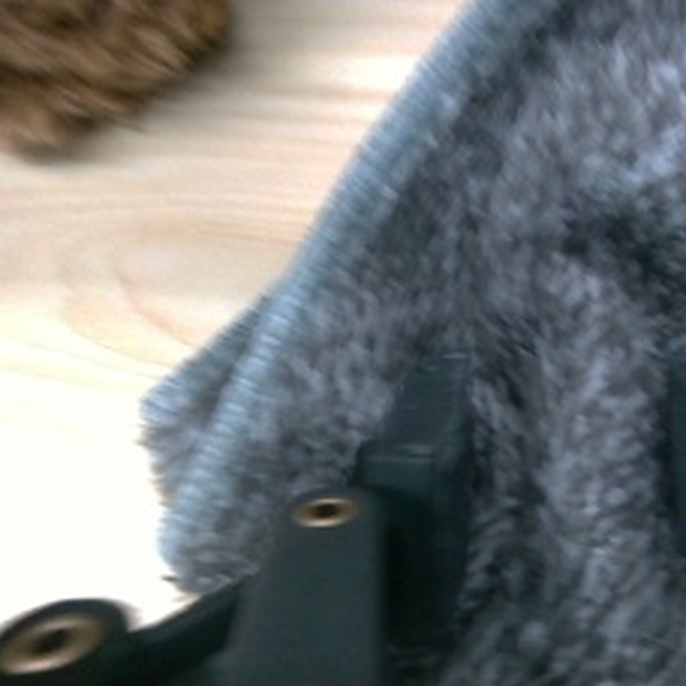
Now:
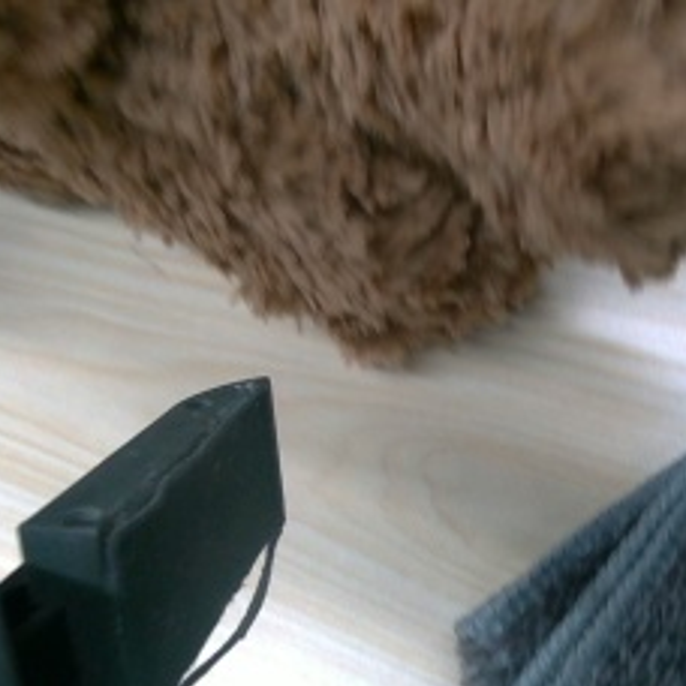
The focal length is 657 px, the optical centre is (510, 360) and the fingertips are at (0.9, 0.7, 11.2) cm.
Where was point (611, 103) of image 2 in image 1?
out of view
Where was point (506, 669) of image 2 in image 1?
[195, 442]
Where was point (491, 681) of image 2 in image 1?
[185, 464]
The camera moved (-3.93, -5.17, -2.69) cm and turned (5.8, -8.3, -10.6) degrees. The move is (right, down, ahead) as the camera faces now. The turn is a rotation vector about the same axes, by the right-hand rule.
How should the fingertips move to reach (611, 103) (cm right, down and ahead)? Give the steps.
In image 1: out of view, so can't triangulate
Estimated depth ≈ 8.9 cm
Right of the camera = (x - centre x) × depth / focal length = (611 - 510) × 8.9 / 657 = 1.4 cm
Down from the camera = (y - centre y) × depth / focal length = (103 - 360) × 8.9 / 657 = -3.5 cm
From the fingertips = (right, down, depth) - fingertips = (1.4, -3.5, 8.9) - (0.9, 0.7, 11.2) = (0.5, -4.2, -2.3) cm
If I closed now, would that point be between the fingertips? no
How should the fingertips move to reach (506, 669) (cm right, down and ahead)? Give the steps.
In image 1: (195, 442)
Lens distortion: small
Corrected for the turn = (195, 442) rotated by (-5.8, 8.3, 10.6) degrees = (287, 455)
Shift in x = 287 - 506 = -219 px
Pixels from centre = 287 - 510 = -223 px
Depth = (focal length × move right - pixels from centre × move ahead) / shift = (657 × (-3.93) - (-223) × (-2.69)) / (-219) = (-2582.01 - 599.87) / (-219) = -3181.88 / (-219) = 14.5 cm
Right of the camera = (x - centre x) × depth / focal length = (506 - 510) × 14.5 / 657 = -0.1 cm
Down from the camera = (y - centre y) × depth / focal length = (669 - 360) × 14.5 / 657 = 6.8 cm
From the fingertips = (right, down, depth) - fingertips = (-0.1, 6.8, 14.5) - (0.9, 0.7, 11.2) = (-1.0, 6.1, 3.3) cm
If I closed now, would that point be between the fingertips? no
